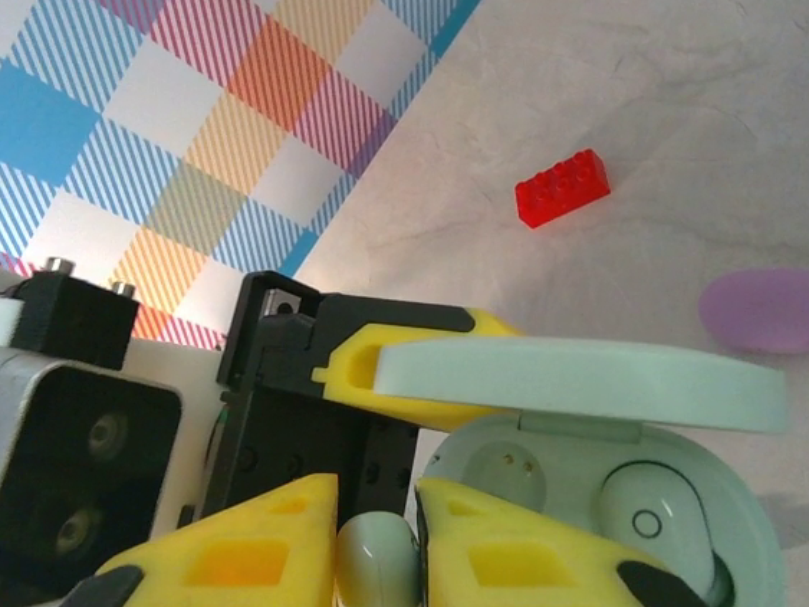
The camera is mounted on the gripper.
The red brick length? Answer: Approx. 6.7 cm
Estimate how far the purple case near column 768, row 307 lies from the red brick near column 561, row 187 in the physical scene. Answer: Approx. 16.1 cm
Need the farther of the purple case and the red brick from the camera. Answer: The red brick
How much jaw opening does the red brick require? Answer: Approx. 3.6 cm
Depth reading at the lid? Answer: Approx. 7.2 cm
